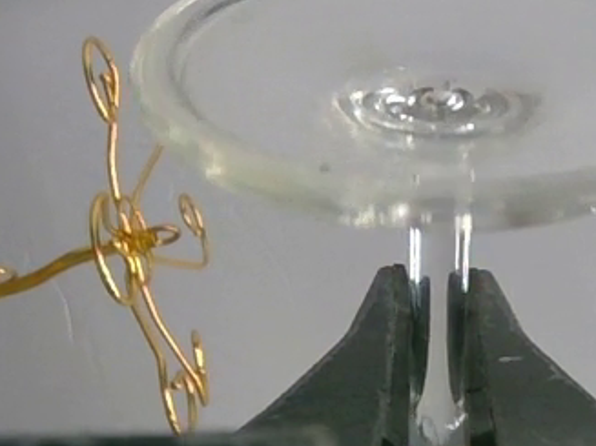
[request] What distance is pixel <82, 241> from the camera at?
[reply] 84.1 centimetres
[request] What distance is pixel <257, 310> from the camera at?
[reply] 81.6 centimetres
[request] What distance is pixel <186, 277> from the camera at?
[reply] 82.7 centimetres
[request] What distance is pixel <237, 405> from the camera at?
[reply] 80.5 centimetres
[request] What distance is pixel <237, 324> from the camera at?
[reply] 81.6 centimetres
